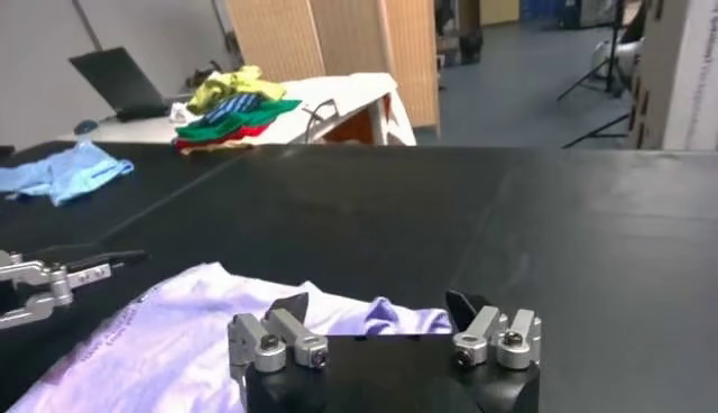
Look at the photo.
In terms of distance from the camera, by what margin does the spot at pixel column 398, row 35 exceed the spot at pixel column 255, row 85?

4.2 feet.

Tell me the distance between the spot at pixel column 65, row 124 and the spot at pixel column 471, row 97.

11.1 feet.

What distance separates the spot at pixel column 495, row 166 from the camera?

1.6 feet.

From the camera, how far is the spot at pixel column 147, row 101?

4.4 feet.

